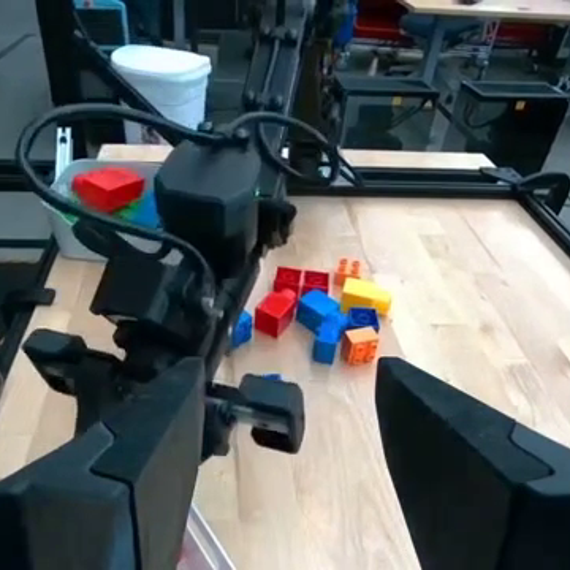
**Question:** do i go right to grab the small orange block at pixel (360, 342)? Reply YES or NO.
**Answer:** YES

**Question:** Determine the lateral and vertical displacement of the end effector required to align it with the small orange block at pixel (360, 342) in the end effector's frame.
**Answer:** Move 11.3 cm right and 18.8 cm down.

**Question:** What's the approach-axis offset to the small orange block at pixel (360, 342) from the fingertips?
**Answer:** It's 38.7 cm.

